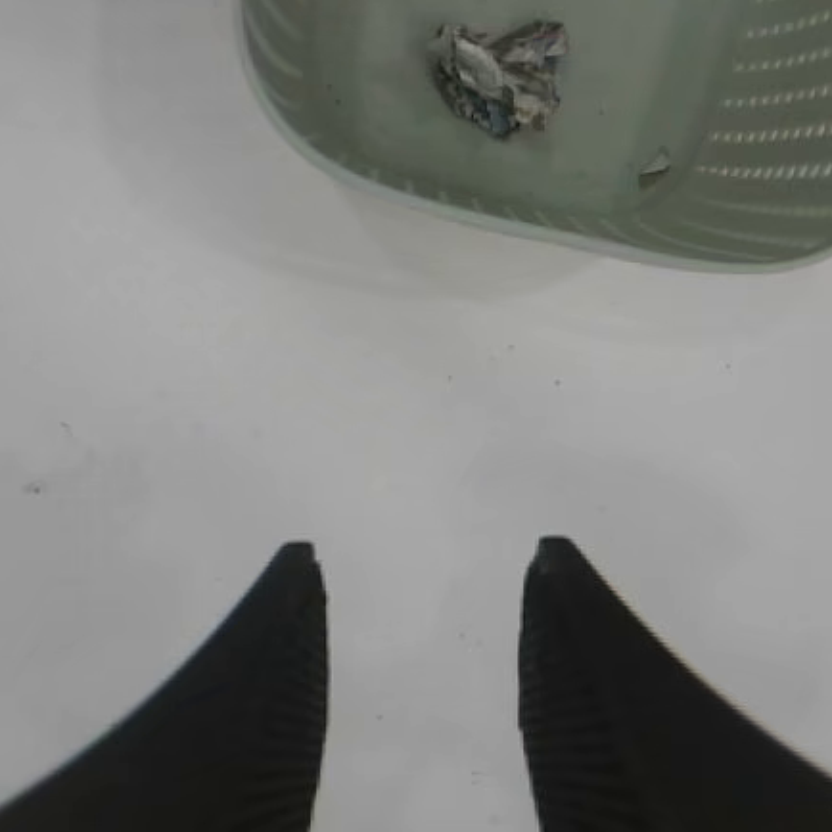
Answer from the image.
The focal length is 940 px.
left/right + up/down from the gripper's centerline to the basket at (x=811, y=160)
Use centimetres. Answer: Go 10.0 cm to the right and 2.3 cm up.
What's the lateral misalignment of the crumpled paper at (x=493, y=66) relative to the jaws? Use centimetres. Answer: Roughly 2.2 cm to the right.
How far does the hand have to reach forward to get level with the basket at (x=811, y=160)? Use centimetres. Answer: Looks like 13.4 cm.
